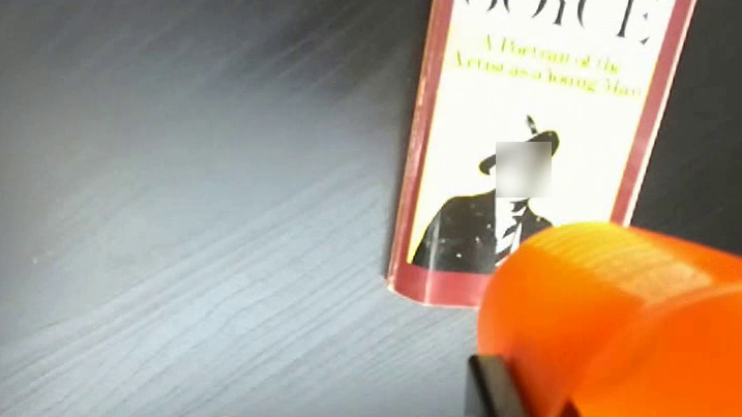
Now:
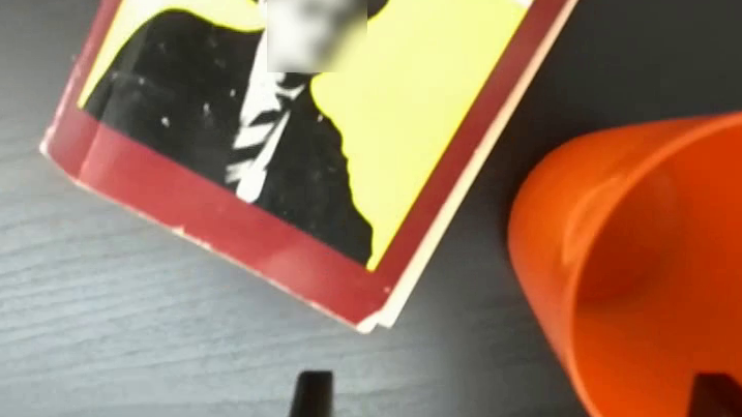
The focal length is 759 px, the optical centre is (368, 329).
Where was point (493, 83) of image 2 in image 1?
[631, 162]
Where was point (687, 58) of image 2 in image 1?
[740, 88]
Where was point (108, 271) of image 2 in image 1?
[431, 334]
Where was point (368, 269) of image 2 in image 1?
hidden
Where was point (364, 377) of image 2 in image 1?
hidden
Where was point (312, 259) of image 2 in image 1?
hidden
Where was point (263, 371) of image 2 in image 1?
hidden
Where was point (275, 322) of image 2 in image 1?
hidden
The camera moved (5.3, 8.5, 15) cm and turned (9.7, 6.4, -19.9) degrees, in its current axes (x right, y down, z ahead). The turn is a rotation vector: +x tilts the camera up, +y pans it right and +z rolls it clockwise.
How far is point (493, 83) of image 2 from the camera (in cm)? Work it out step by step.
In image 1: (631, 162)
Lens distortion: small
Corrected for the turn = (631, 162) rotated by (-9.7, -6.4, 19.9) degrees = (555, 374)
Parallax in y = 374 - 83 = 291 px
Pixels from centre = 374 - 329 = 45 px
Depth = (focal length · move down - pixels from centre · move ahead) / parallax = (759 · 8.5 - 45 · 15) / 291 = (6451.5 - 675) / 291 = 5776.5 / 291 = 19.9 cm
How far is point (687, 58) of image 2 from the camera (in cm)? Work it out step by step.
In image 1: (740, 88)
Lens distortion: small
Corrected for the turn = (740, 88) rotated by (-9.7, -6.4, 19.9) degrees = (667, 344)
Parallax in y = 344 - 58 = 286 px
Pixels from centre = 344 - 329 = 15 px
Depth = (focal length · move down - pixels from centre · move ahead) / parallax = (759 · 8.5 - 15 · 15) / 286 = (6451.5 - 225) / 286 = 6226.5 / 286 = 21.8 cm
